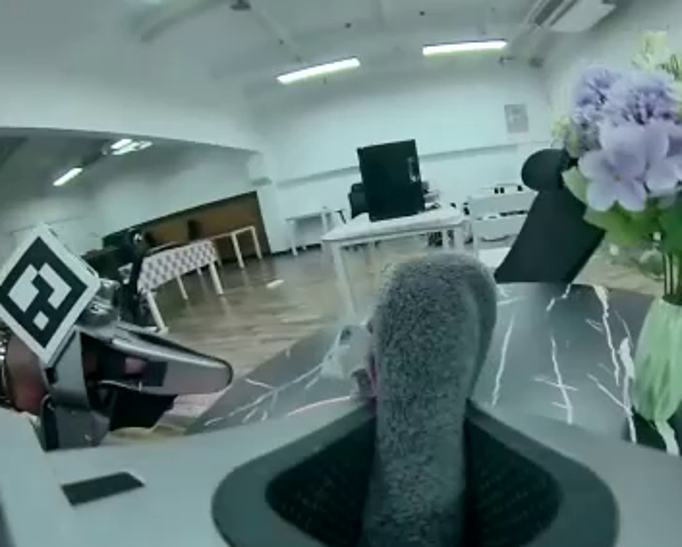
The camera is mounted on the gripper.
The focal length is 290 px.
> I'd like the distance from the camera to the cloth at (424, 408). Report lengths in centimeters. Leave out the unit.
8.4
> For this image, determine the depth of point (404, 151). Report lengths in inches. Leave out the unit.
67.8
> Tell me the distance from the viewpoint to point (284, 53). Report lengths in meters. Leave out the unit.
3.958
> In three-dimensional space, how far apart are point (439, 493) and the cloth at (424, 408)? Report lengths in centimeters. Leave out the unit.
3.0
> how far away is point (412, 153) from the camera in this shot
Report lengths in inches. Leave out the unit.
67.6
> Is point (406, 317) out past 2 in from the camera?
Yep.
